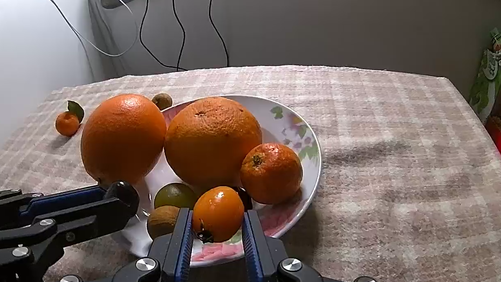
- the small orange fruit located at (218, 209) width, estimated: 2cm
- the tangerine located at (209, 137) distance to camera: 17cm
